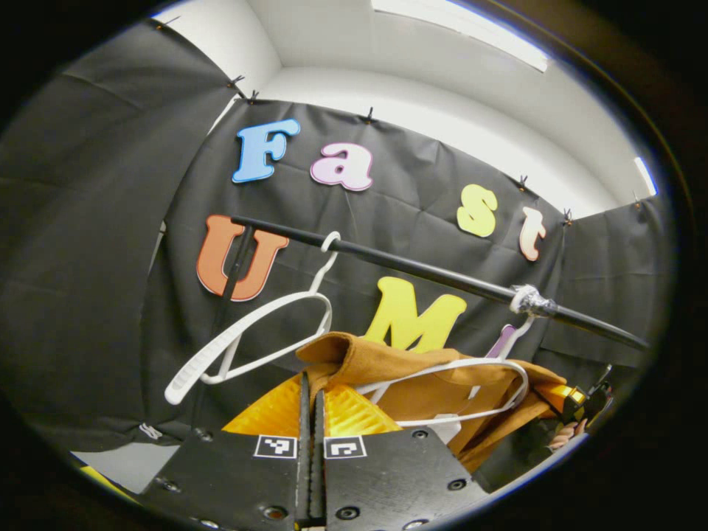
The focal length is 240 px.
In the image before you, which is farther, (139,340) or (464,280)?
(139,340)

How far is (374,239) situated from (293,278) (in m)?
0.283

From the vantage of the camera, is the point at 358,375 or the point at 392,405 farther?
the point at 392,405

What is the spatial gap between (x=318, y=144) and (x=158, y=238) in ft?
2.333

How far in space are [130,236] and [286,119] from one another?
794 mm

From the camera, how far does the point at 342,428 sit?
7.8cm

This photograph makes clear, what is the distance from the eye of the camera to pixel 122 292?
43.7 cm

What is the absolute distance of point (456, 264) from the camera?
2.427ft

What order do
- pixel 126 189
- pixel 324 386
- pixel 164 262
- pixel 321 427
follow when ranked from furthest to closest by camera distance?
1. pixel 164 262
2. pixel 126 189
3. pixel 324 386
4. pixel 321 427

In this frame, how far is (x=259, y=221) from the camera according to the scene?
320mm

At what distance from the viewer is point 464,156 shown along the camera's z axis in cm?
82.1

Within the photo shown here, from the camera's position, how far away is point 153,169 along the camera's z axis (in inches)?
19.07

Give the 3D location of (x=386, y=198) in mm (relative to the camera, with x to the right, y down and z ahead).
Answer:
(116, -254, 752)

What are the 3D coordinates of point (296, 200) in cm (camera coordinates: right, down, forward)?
(-18.0, -24.3, 71.8)

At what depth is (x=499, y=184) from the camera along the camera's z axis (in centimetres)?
81.4

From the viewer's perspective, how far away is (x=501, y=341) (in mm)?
715

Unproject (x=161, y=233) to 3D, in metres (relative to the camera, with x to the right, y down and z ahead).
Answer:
(-0.666, -0.134, 0.607)

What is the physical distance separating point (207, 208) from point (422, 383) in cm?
81.7

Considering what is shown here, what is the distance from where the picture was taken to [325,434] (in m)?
0.072

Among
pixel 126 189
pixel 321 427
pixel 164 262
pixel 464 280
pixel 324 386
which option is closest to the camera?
pixel 321 427

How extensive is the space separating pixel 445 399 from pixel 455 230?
0.696m

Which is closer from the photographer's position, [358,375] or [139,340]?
[358,375]

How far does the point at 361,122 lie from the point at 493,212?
2.184 feet
